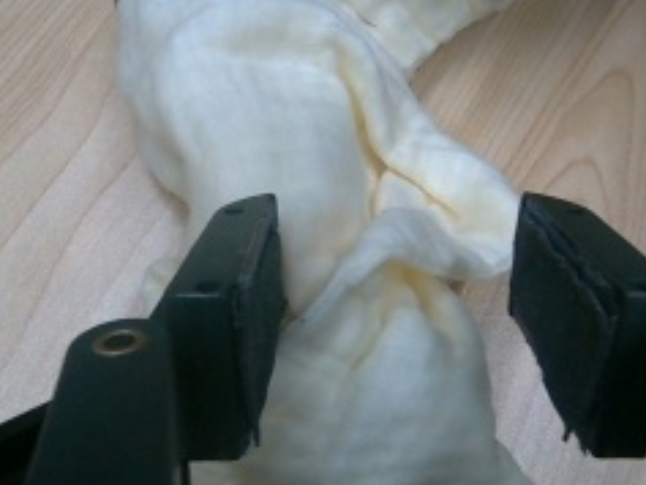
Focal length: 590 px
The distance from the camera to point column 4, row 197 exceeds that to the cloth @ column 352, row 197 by 2.0 inches.
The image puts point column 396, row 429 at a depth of 3.3 inches.
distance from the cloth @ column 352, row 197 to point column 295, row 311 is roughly 1.0 inches
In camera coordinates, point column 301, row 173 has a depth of 4.0 inches.
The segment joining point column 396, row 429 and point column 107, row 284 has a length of 3.5 inches.
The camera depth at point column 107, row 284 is 5.7 inches.
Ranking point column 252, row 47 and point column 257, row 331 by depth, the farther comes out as point column 252, row 47.
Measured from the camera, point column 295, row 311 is 3.6 inches away.
